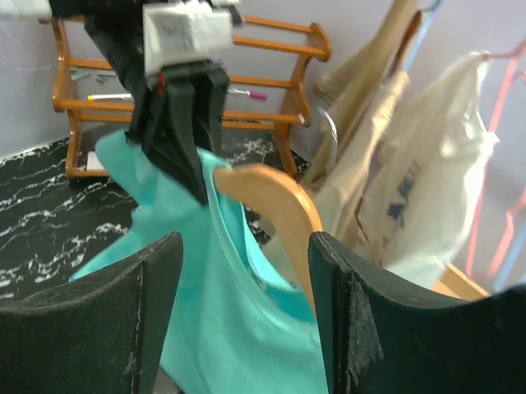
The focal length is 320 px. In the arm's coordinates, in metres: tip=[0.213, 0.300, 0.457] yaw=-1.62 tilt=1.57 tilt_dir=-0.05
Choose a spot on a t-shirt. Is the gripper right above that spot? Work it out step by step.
T-shirt: at (222, 320)
Spot straight below the gripper: (187, 393)
Error right in the image ~ 0.021 m
Error up in the image ~ 0.043 m
Image right, in the arm's axes = (cos(yaw), sin(yaw)) = (cos(-1.62), sin(-1.62)) = (-0.049, -0.999)
Image up, in the arm's axes = (-sin(yaw), cos(yaw)) = (0.999, -0.049)
Move = error right * image right + error up * image up = 0.021 * (-0.049, -0.999) + 0.043 * (0.999, -0.049) = (0.042, -0.023) m
Target = tip + move = (0.213, 0.300) + (0.042, -0.023) = (0.255, 0.277) m
Distance to move = sqrt(0.042**2 + (-0.023)**2) = 0.048 m
Lined up (within 0.02 m)? 0.048 >= 0.02, so no
